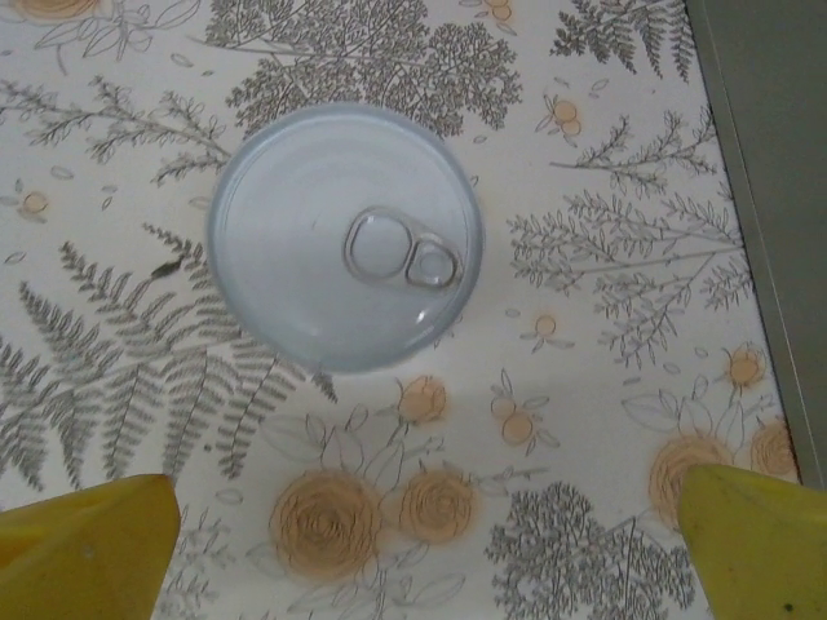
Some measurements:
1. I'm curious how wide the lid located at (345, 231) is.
approximately 0.074 m
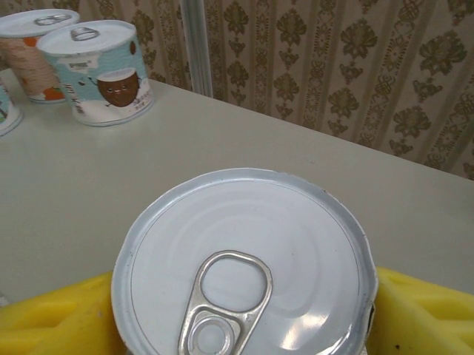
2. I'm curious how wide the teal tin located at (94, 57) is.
approximately 0.066 m
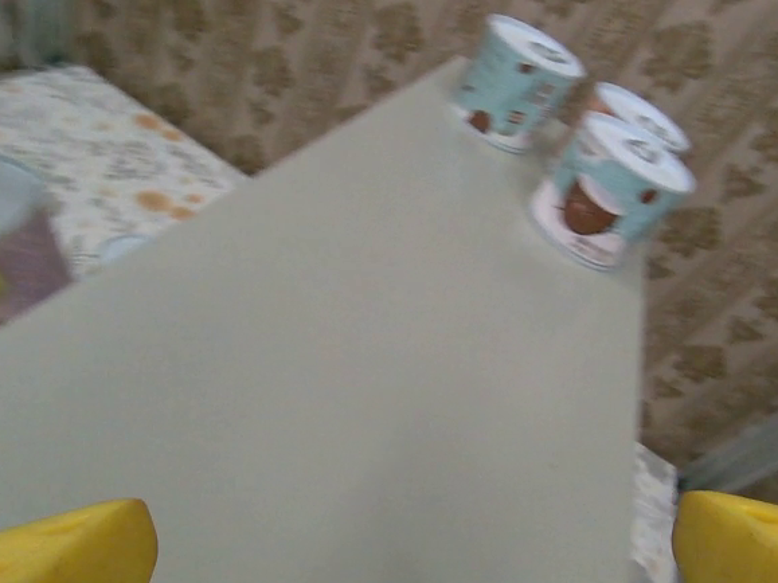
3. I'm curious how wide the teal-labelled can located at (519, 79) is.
approximately 0.066 m
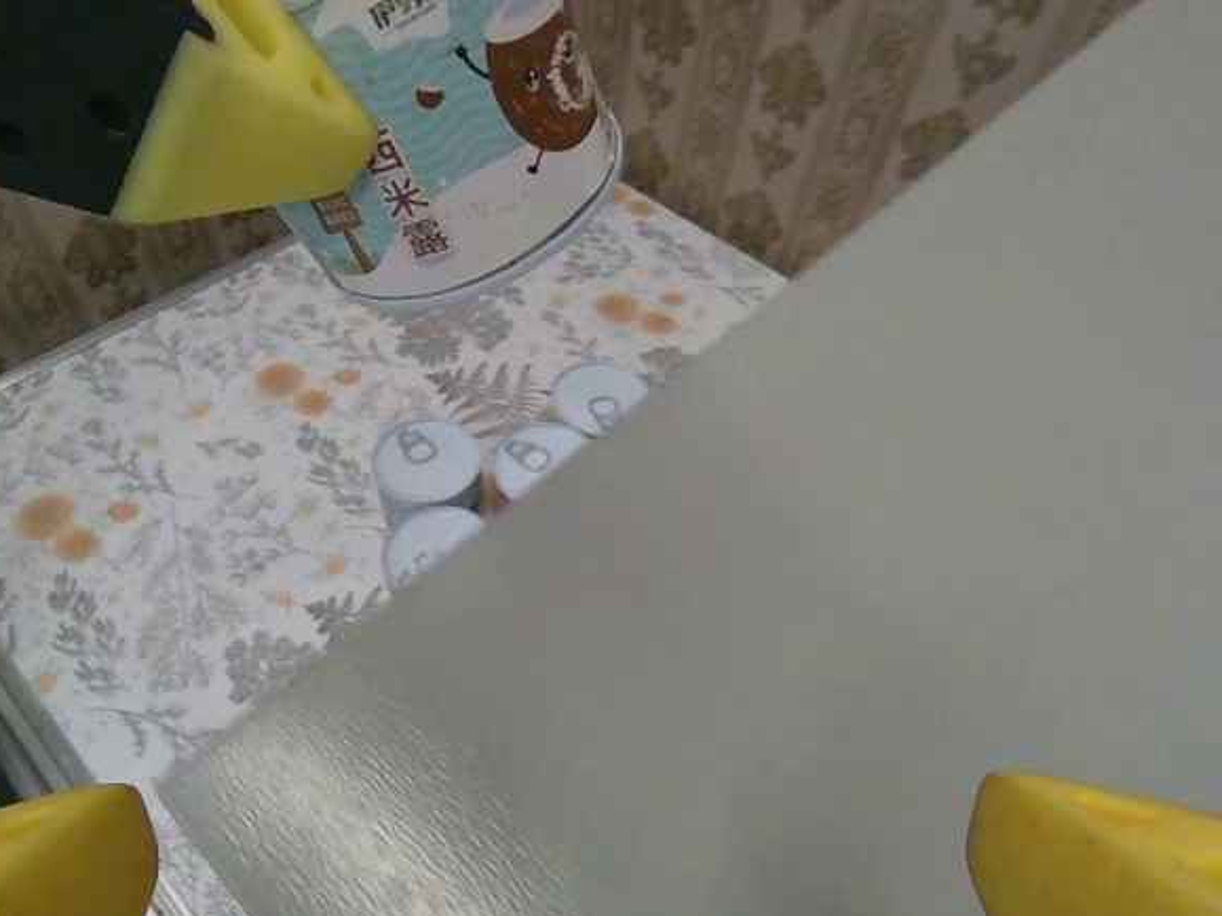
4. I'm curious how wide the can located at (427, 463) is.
approximately 0.074 m
